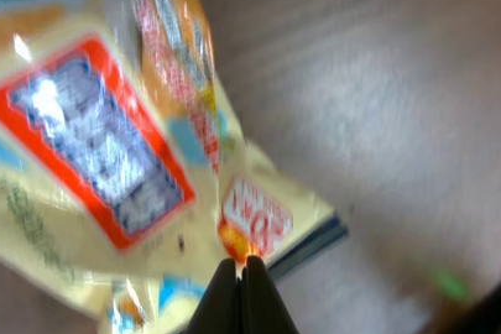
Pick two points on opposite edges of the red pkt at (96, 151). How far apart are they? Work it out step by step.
Physical size ≈ 8.5 cm
Endpoints: (33, 62), (152, 229)
Size in the image = sqrt((152 - 33)^2 + (229 - 62)^2) = 205 px
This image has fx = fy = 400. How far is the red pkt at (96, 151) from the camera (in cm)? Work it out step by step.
Distance = focal length * physical size / size in the image = 400 * 8.5 / 205 = 16.6 cm
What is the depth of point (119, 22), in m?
0.16
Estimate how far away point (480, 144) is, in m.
0.30
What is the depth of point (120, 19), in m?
0.16
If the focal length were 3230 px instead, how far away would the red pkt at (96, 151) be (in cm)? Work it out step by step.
Distance = focal length * physical size / size in the image = 3230 * 8.5 / 205 = 133.9 cm
